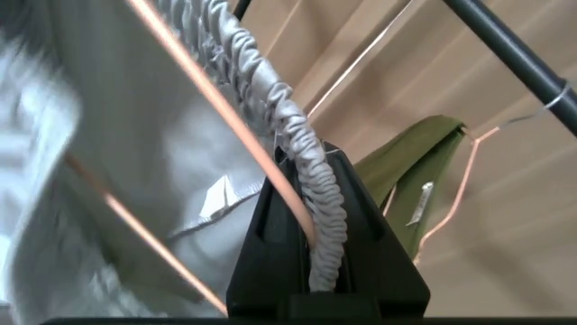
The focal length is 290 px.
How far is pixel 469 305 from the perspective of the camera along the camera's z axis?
63.2cm

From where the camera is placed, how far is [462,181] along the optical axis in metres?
0.536

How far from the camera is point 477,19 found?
0.279m

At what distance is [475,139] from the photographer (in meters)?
0.508

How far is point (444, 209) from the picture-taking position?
0.601 metres
